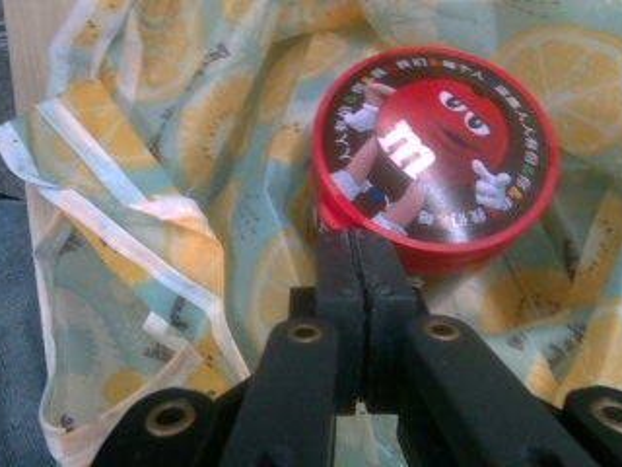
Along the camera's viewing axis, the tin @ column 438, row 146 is 10.7 cm out.
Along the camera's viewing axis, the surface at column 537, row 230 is 16.7 cm out.
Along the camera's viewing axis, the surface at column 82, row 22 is 14.5 cm out.
